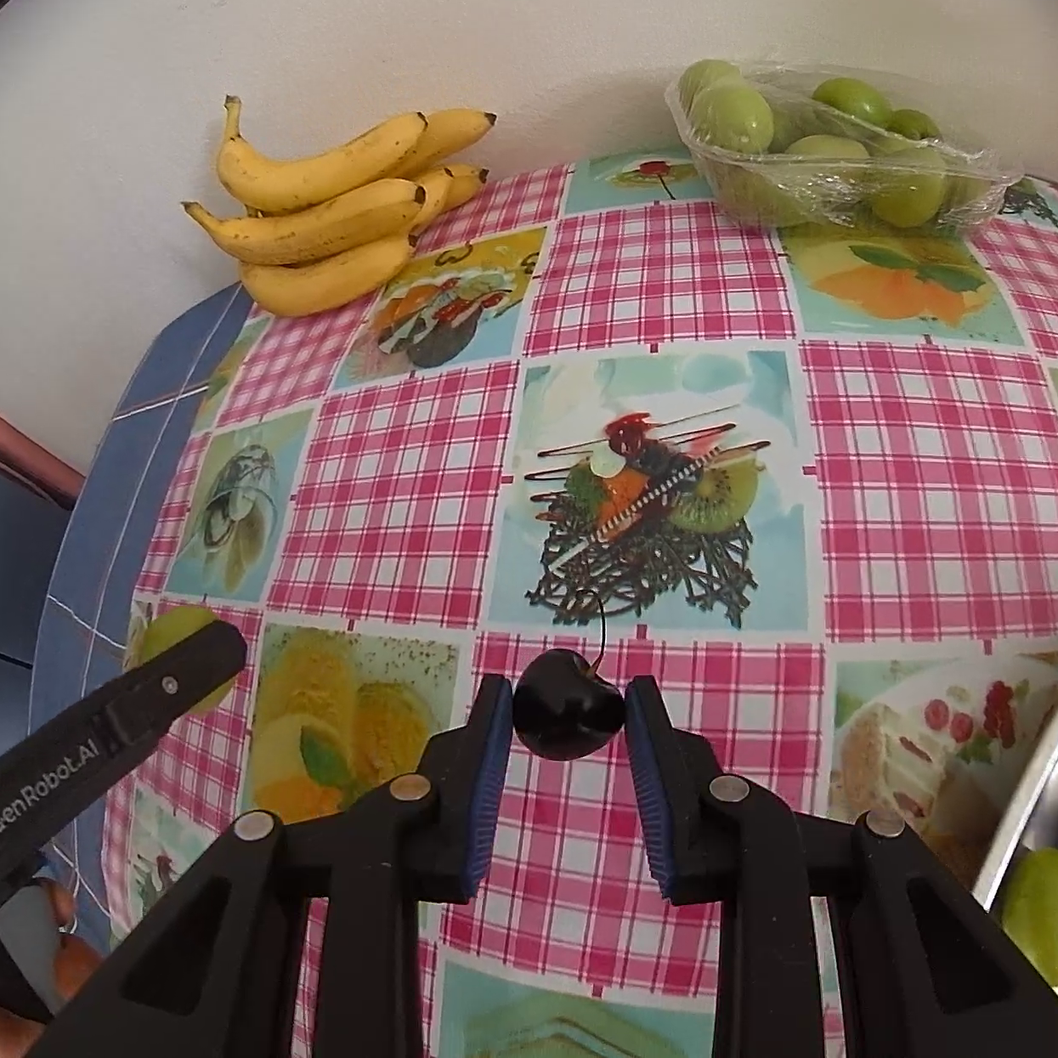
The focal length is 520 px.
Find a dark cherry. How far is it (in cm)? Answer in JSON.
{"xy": [568, 710], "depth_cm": 11.6}
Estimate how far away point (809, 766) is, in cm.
14.0
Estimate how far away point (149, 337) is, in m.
0.492
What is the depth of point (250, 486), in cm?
27.1
